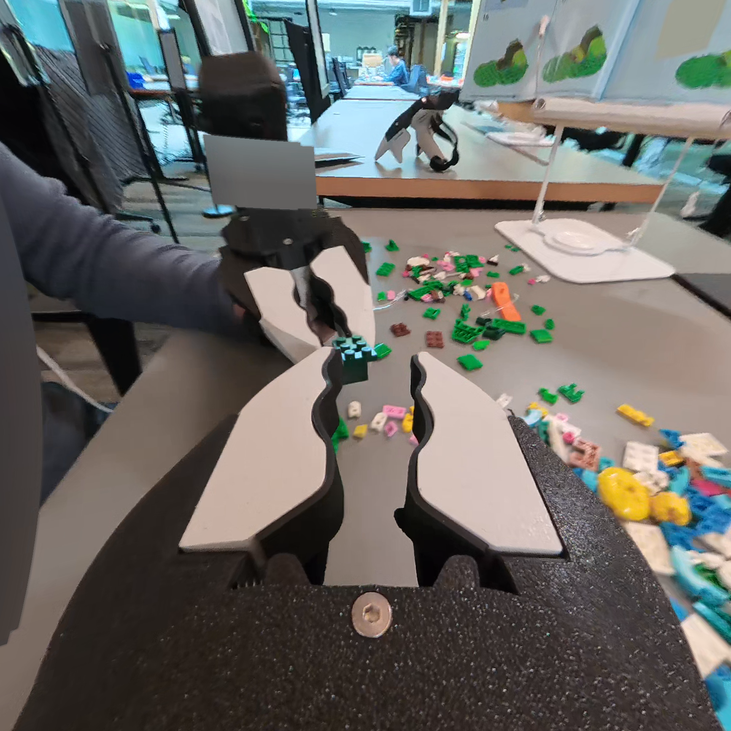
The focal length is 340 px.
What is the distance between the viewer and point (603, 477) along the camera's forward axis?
0.662 feet

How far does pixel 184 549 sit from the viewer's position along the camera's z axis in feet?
0.199

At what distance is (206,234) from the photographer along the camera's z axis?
2.588 meters

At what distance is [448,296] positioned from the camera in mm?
396

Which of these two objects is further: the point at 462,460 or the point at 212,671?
the point at 462,460

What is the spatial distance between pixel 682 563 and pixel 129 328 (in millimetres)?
595

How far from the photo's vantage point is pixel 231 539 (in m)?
0.062

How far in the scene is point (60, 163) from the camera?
194.6 cm

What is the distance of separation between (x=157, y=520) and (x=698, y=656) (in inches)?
8.82

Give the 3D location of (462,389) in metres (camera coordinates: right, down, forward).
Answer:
(0.030, 0.007, 0.102)

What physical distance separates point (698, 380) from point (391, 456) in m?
0.279

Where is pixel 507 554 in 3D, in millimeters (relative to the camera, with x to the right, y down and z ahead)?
(26, 34, 59)

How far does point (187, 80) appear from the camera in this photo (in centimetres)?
240.7

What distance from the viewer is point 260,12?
5192 millimetres

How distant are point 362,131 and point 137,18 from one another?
588.7cm

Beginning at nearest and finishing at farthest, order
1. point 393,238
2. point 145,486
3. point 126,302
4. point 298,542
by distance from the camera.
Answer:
point 298,542 → point 145,486 → point 126,302 → point 393,238

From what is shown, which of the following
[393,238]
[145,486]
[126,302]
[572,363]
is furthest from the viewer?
[393,238]

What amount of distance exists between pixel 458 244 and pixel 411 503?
511 millimetres

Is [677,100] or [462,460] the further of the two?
[677,100]

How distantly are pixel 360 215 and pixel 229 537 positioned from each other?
2.098 ft

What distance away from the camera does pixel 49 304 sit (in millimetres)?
428

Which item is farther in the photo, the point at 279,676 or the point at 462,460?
the point at 462,460

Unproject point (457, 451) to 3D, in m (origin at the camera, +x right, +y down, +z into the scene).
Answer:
(0.023, 0.021, 0.081)
